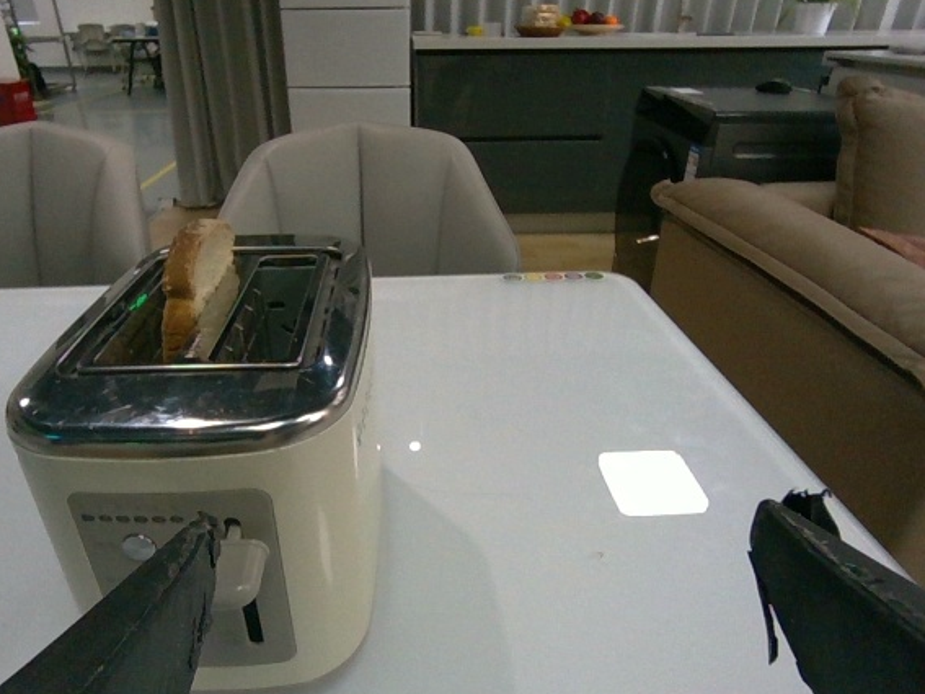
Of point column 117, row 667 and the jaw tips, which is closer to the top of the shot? The jaw tips are nearer the top of the shot than point column 117, row 667.
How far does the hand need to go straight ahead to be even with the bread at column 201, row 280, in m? The bread at column 201, row 280 is 0.243 metres ahead.
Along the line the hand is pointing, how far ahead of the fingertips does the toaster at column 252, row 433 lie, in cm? The toaster at column 252, row 433 is 12.9 centimetres ahead.
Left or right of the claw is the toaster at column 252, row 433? The answer is left.
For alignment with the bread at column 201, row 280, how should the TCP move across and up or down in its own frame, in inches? To line the gripper up with the bread at column 201, row 280 in its own frame, it should move 4.5 inches to the left and 2.2 inches down.
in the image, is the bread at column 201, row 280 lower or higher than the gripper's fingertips The bread at column 201, row 280 is higher in the image.
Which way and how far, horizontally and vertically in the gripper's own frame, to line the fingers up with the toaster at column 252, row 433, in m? Move 0.067 metres to the left and 0.074 metres down.
